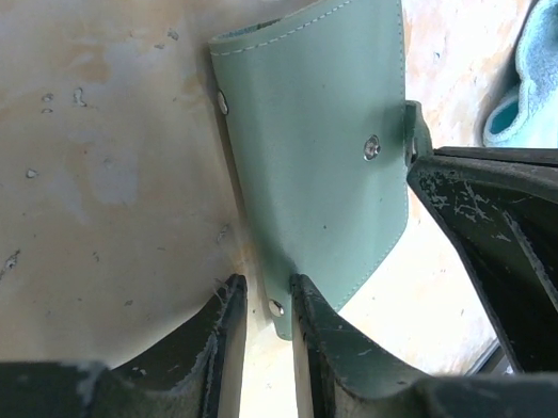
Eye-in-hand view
Operator: To back away from the light blue towel near (555, 89), should the gripper move toward the right or left side of the image?
Robot: left
Operator: Which side of the light blue towel near (555, 89) do I nudge, left or right, so it ends up farther from the middle of the image?
Robot: left
